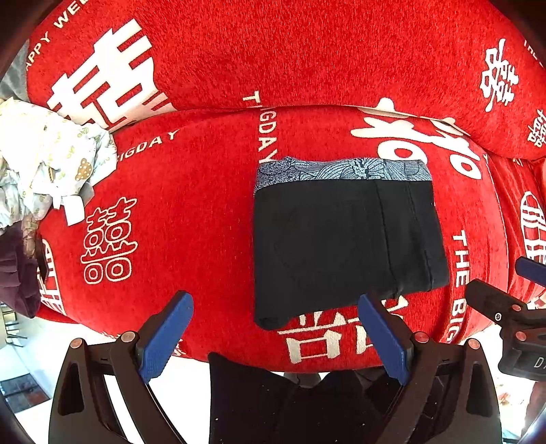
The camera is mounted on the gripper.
Between the surface at 317,101 and the surface at 262,287, the more distant from the lens is the surface at 317,101.
The surface at 155,118 sits 38 cm from the camera.
The camera sees the surface at 182,288 at a depth of 34 cm.
In this image, the depth of the surface at 183,219 is roughly 36 cm.
From the lens, the surface at 133,223 is about 36 cm away.
